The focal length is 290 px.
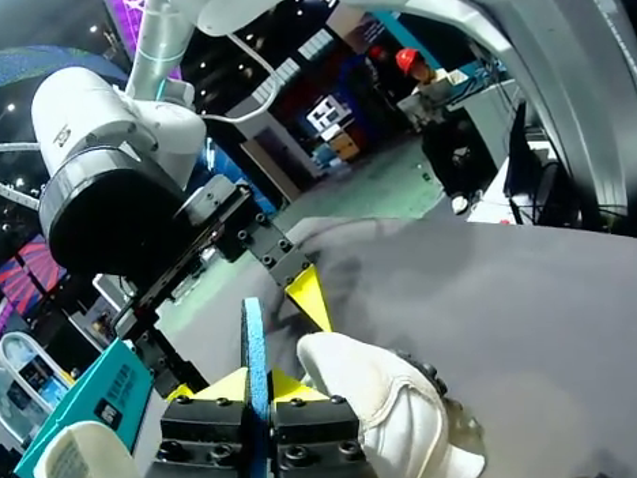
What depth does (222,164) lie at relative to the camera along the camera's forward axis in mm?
5860

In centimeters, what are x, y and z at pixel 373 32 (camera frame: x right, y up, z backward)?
(111.2, 360.7, -402.1)

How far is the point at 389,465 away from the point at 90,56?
17.963ft

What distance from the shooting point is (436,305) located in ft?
0.803

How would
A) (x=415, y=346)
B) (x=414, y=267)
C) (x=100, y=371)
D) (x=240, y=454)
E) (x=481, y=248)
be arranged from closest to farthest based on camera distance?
1. (x=240, y=454)
2. (x=415, y=346)
3. (x=481, y=248)
4. (x=414, y=267)
5. (x=100, y=371)

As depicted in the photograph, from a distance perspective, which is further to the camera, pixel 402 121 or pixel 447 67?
pixel 402 121

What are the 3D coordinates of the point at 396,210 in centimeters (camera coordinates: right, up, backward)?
(69.0, 25.6, -246.5)

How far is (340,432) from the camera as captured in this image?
70 mm

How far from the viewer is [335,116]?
524.5 cm

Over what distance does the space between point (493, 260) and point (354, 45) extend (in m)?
5.445

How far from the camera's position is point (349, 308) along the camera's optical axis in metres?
0.339

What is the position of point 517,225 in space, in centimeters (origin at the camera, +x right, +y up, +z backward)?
(20.5, 1.9, -24.3)

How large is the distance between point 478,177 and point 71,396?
2.218m

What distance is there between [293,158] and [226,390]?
6092 mm

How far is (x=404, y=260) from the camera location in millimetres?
343

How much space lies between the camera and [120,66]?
137.41 inches

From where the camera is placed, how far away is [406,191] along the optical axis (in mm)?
2655

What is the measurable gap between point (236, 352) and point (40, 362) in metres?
5.928

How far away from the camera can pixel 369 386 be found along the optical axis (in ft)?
0.310

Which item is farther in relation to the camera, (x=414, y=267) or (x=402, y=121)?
(x=402, y=121)

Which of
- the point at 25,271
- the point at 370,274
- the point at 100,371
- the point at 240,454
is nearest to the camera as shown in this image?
the point at 240,454

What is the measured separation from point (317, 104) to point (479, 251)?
18.775 feet
